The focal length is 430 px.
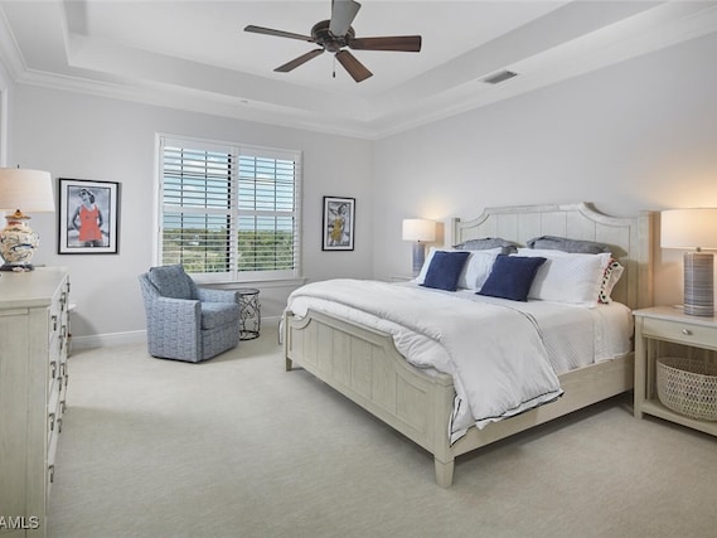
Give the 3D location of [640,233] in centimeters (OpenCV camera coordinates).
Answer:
(224, -28, 340)

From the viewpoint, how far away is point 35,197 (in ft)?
8.67

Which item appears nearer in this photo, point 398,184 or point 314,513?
point 314,513

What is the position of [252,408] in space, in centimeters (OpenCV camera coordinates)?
(-78, 103, 312)

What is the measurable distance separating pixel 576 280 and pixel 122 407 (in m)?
3.48

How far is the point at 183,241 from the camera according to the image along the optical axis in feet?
16.8

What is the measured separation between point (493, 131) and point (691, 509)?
12.4 ft

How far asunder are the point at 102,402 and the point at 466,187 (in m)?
4.22

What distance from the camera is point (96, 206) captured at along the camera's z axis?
15.1 ft

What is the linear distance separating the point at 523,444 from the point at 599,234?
2034 mm

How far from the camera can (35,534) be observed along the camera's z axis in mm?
1623

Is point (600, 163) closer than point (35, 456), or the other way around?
point (35, 456)

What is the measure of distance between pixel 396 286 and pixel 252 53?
2819 mm

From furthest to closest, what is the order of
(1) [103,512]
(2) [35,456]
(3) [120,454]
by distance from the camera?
(3) [120,454]
(1) [103,512]
(2) [35,456]

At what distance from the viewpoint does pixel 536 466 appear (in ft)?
7.83

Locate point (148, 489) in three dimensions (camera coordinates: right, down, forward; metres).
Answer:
(-1.05, 1.10, 2.12)

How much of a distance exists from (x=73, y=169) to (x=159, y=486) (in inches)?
147

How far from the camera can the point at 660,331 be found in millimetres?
2921

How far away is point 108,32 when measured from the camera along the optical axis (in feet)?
12.9

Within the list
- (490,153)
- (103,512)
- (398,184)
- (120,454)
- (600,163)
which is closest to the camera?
(103,512)

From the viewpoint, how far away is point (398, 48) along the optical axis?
3.03 m

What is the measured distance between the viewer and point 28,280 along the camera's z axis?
2169 mm

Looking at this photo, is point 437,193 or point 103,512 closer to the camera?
point 103,512
